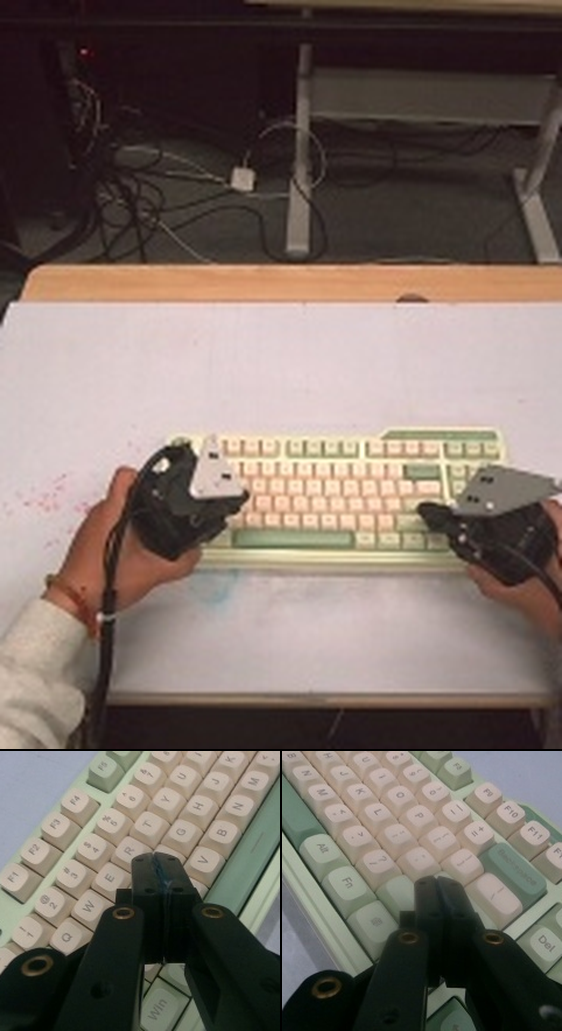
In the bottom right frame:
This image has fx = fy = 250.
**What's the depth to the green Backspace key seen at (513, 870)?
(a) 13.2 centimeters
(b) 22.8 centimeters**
(a)

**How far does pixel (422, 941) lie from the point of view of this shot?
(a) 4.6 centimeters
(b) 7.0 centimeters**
(b)

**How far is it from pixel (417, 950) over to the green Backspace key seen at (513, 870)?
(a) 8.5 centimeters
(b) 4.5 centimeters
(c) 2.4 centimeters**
(a)

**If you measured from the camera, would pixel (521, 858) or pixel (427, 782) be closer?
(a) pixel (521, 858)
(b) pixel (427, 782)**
(a)

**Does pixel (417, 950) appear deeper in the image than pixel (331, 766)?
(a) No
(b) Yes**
(a)

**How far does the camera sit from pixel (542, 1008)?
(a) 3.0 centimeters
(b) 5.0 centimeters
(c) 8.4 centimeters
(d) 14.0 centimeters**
(b)

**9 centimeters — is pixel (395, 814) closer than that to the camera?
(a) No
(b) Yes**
(a)

